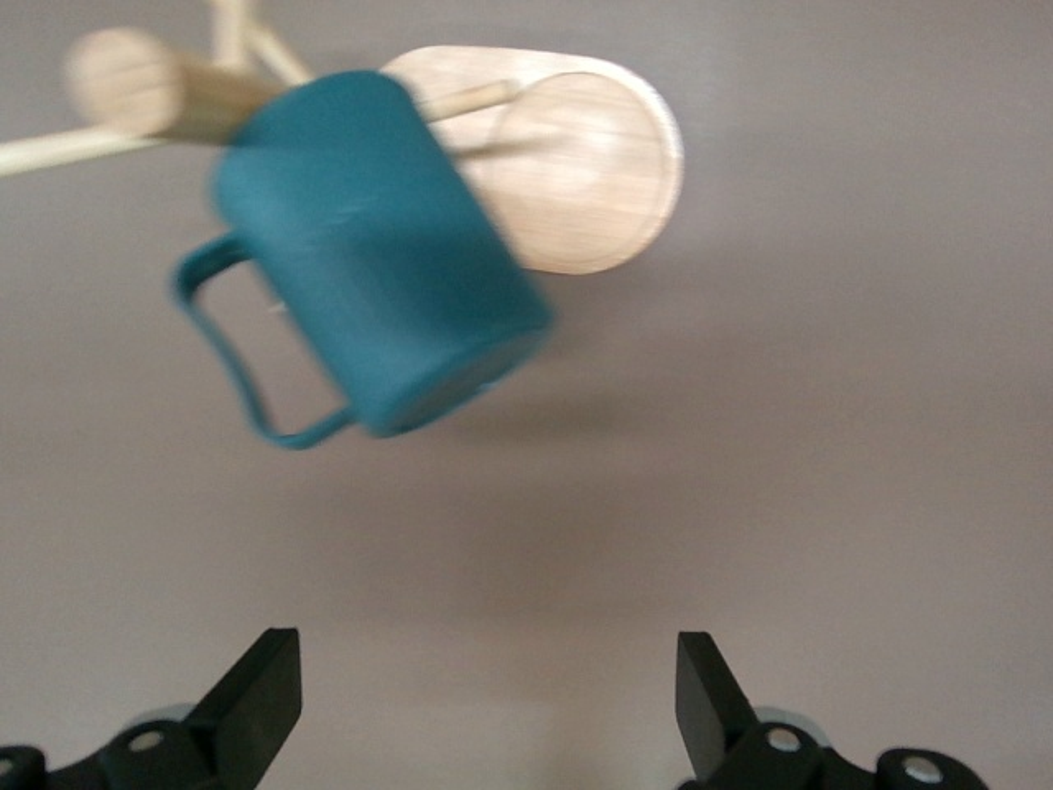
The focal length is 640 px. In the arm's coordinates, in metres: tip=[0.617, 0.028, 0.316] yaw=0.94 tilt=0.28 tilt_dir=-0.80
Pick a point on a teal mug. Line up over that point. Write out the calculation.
Teal mug: at (338, 193)
Where the gripper would land: (537, 328)
Error right in the image ~ -0.048 m
Error up in the image ~ 0.108 m
Image right, in the arm's axes = (cos(yaw), sin(yaw)) = (cos(0.94), sin(0.94)) = (0.590, 0.808)
Image up, in the arm's axes = (-sin(yaw), cos(yaw)) = (-0.808, 0.590)
Move = error right * image right + error up * image up = -0.048 * (0.590, 0.808) + 0.108 * (-0.808, 0.590) = (-0.116, 0.025) m
New position = tip + move = (0.617, 0.028) + (-0.116, 0.025) = (0.501, 0.053) m
Length of the move = sqrt((-0.116)**2 + 0.025**2) = 0.119 m
Lined up before moving (within 0.02 m)? 0.119 >= 0.02, so no
